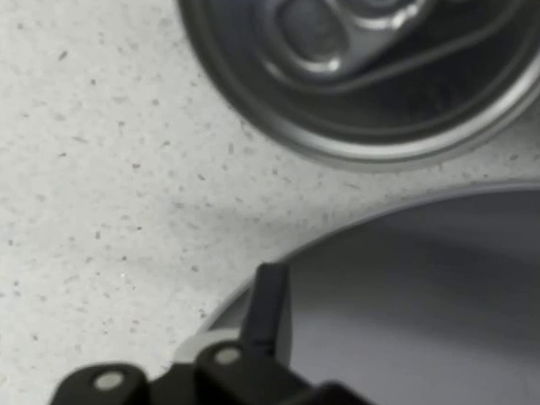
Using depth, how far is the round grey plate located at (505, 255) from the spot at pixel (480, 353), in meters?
0.044 m
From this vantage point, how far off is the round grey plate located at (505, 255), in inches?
8.6 in
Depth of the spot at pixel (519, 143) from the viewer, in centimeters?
20.2 cm
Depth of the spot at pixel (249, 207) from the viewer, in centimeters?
22.5 cm
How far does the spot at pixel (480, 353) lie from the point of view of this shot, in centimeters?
24.0 cm
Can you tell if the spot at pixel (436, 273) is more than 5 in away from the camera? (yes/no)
yes
